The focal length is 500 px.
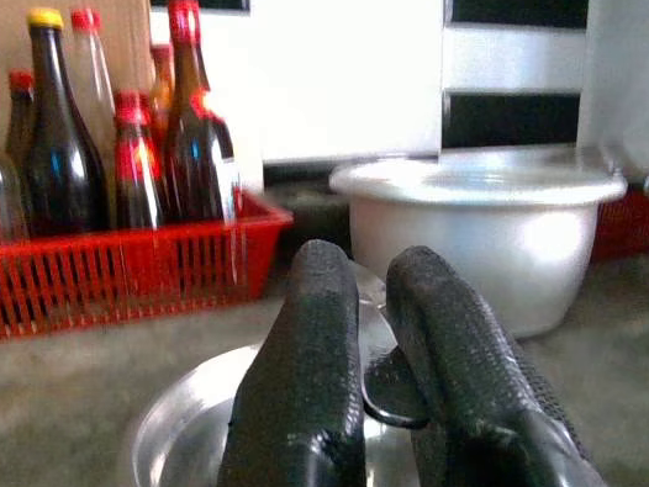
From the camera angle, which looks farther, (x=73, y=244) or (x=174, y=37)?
(x=174, y=37)

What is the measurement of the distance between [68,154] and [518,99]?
0.676 metres

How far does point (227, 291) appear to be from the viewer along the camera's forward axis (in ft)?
1.531

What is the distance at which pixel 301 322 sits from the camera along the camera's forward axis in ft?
0.222

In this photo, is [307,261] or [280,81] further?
[280,81]

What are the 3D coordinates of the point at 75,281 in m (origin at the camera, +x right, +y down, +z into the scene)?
(-0.203, 0.031, 0.411)

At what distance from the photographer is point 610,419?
0.293 m

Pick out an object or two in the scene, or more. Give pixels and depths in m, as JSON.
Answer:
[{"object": "spoon", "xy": [379, 376], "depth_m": 0.073}]

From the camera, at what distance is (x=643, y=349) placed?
1.238 ft

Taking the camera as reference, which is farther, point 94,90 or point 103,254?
point 94,90

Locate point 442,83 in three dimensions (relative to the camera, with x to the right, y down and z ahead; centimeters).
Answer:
(18.1, -24.6, 75.4)

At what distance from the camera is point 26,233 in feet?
1.400

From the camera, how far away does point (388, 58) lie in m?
0.717

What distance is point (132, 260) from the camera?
41.8 cm

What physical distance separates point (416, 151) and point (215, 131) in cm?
39.3

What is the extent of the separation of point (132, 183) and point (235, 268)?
4.60 inches

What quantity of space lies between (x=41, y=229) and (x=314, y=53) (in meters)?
0.420

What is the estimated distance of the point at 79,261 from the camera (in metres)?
0.402
